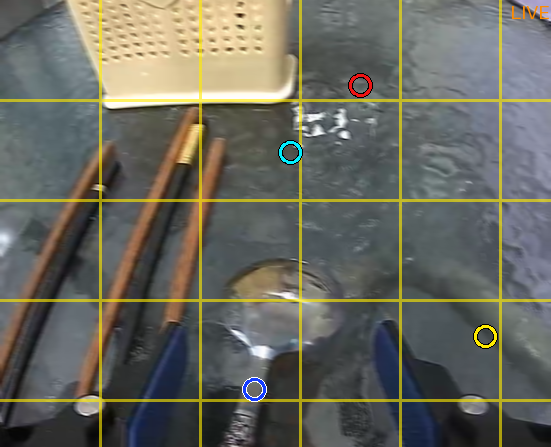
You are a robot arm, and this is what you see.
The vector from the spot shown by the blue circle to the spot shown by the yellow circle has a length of 96 millimetres.
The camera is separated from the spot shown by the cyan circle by 212 millimetres.
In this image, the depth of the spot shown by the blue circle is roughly 134 millimetres.
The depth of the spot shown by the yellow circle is 141 millimetres.
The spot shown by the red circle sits 249 millimetres from the camera.
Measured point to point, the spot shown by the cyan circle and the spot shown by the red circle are 82 millimetres apart.
